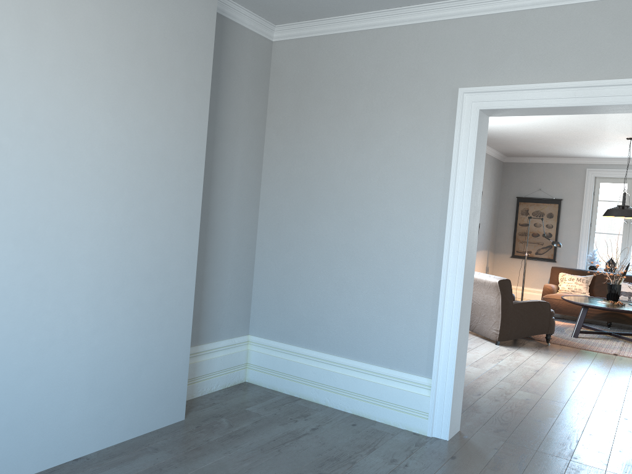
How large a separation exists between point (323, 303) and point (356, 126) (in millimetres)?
1283

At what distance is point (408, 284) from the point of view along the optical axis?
11.8ft

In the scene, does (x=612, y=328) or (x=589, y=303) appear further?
(x=612, y=328)

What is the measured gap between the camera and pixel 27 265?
2.48m

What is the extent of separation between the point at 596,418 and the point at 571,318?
17.7 ft

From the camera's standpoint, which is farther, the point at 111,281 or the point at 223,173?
the point at 223,173

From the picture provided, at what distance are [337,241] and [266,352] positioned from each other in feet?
3.41

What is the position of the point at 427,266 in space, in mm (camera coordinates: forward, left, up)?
(3534, -719, -212)

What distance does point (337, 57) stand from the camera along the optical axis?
3927mm

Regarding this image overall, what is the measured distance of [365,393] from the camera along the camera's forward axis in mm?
3709

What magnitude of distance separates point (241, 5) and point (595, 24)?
224cm

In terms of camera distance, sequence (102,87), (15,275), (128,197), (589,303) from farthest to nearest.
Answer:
(589,303), (128,197), (102,87), (15,275)

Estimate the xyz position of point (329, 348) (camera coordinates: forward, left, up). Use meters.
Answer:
(3.92, -0.09, -0.82)

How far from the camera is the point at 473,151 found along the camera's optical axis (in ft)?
11.1

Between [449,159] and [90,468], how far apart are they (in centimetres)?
266

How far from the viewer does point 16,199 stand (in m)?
2.41

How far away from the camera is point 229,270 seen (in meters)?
4.06

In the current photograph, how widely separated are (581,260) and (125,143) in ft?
28.9

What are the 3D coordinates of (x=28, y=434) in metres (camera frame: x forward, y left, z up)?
(2.55, 1.34, -0.94)

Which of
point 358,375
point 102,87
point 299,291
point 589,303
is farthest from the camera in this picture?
point 589,303

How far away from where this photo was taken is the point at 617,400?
4.60 meters

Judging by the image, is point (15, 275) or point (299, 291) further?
point (299, 291)

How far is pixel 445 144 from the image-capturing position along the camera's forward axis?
11.4 ft
